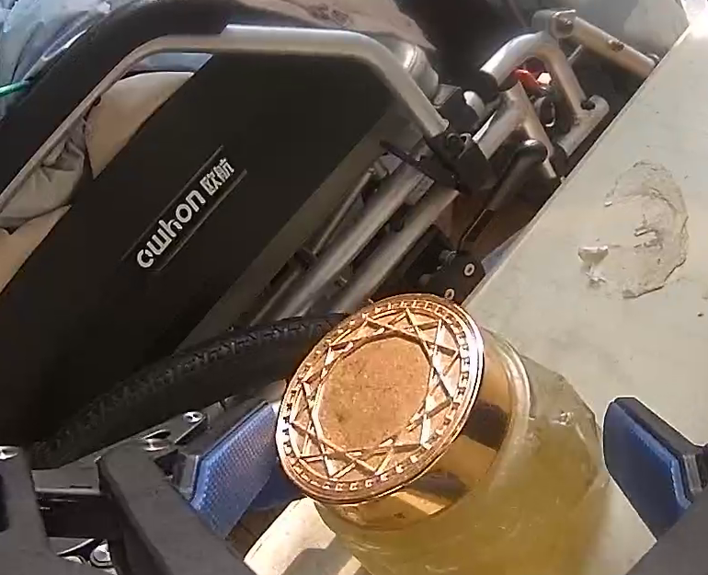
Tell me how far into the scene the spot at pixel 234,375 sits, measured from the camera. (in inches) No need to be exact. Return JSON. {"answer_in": 17}
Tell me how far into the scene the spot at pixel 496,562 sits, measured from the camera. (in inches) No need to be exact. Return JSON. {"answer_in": 5}
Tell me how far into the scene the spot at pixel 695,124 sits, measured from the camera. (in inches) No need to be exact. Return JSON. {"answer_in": 9}
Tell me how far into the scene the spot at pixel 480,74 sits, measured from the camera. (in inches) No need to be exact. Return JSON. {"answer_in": 22}
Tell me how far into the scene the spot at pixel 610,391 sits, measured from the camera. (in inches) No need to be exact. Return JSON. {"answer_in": 7}
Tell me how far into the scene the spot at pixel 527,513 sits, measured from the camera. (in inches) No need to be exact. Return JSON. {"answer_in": 5}
